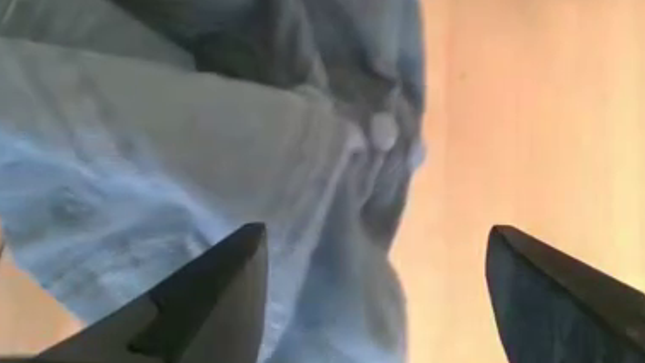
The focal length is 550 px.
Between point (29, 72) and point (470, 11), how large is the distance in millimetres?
313

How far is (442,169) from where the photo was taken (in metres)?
0.37

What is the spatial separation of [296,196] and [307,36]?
60 millimetres

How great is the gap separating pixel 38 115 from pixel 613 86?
377 mm

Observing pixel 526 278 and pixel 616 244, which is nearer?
pixel 526 278

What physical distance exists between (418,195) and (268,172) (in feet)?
0.73

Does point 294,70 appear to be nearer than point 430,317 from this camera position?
Yes

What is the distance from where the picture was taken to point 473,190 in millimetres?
368

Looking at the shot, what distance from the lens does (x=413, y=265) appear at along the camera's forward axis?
1.173 ft

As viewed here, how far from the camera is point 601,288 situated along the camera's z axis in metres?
0.08

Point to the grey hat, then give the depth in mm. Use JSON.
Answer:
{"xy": [156, 123], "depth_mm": 143}

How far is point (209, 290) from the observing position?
3.13 inches

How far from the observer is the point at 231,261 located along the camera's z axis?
3.58 inches

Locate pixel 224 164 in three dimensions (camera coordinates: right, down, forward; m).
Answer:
(-0.026, -0.005, 0.149)

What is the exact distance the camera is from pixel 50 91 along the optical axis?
138 mm

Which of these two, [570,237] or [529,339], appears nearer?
[529,339]

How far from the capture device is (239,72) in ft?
0.61

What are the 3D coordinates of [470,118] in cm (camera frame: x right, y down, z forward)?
(10.0, -4.3, 37.2)
